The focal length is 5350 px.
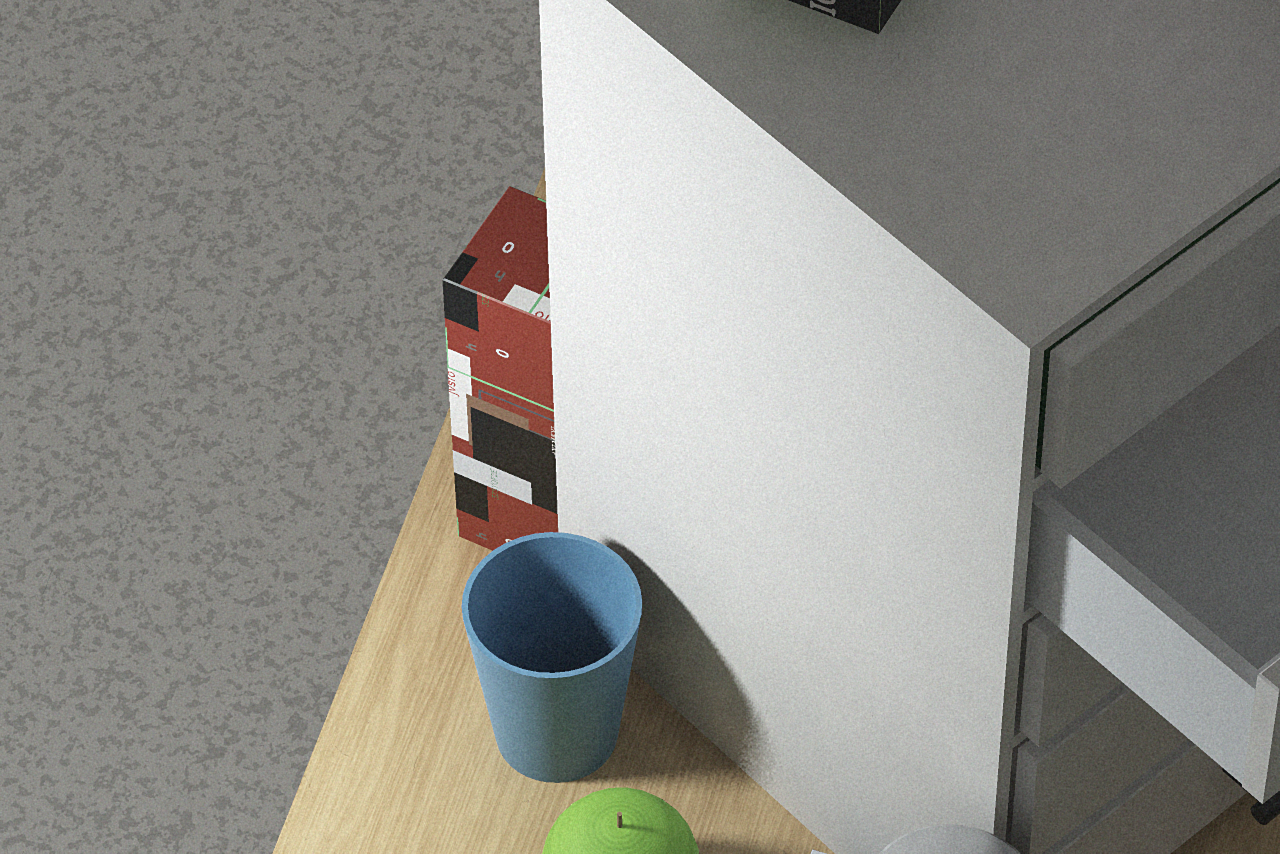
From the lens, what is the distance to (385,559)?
3.750 m

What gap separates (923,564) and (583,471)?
27.4 centimetres

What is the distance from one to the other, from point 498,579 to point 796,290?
342 millimetres

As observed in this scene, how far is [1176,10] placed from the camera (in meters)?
2.259

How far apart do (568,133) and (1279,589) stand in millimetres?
371

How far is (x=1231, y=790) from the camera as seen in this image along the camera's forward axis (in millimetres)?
2561

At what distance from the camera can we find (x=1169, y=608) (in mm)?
2214

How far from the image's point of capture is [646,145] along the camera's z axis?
2311 millimetres

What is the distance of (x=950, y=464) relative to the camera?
2255 millimetres

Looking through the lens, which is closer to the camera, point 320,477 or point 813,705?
point 813,705

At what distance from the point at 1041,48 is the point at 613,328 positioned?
0.287 m

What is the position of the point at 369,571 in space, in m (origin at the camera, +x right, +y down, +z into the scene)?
(-0.189, 0.101, 3.743)

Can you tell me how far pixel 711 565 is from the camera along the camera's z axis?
2498mm

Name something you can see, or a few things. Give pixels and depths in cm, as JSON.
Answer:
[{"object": "cup", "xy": [553, 650], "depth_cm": 261.3}]

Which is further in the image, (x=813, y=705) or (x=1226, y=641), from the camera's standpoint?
(x=813, y=705)

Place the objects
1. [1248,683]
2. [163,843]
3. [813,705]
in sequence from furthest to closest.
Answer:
[163,843], [813,705], [1248,683]

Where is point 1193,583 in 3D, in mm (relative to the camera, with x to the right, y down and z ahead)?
(239, 67, 2303)

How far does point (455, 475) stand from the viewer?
8.692 ft
